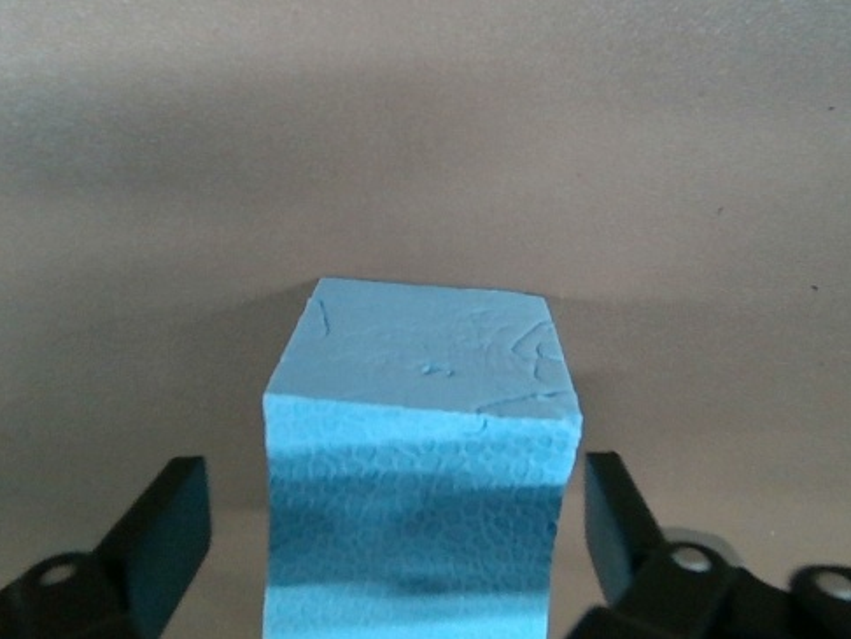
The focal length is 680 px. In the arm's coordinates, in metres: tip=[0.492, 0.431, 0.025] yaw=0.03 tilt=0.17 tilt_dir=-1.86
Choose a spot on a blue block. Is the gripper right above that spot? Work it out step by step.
Blue block: at (421, 450)
Going straight down, the gripper lands at: (397, 471)
Offset right in the picture ≈ 0.008 m
Offset up in the picture ≈ 0.024 m
Picture right, in the arm's axes = (cos(yaw), sin(yaw)) = (cos(0.03), sin(0.03)) = (1.000, 0.030)
Picture up, in the arm's axes = (-sin(yaw), cos(yaw)) = (-0.030, 1.000)
Move = offset right × picture right + offset up × picture up = 0.008 × (1.000, 0.030) + 0.024 × (-0.030, 1.000) = (0.007, 0.024) m
Goal = tip + move = (0.492, 0.431) + (0.007, 0.024) = (0.499, 0.455) m
Distance to move = √(0.007² + 0.024²) = 0.025 m
Lined up (within 0.02 m)? 0.025 ≥ 0.02, so no
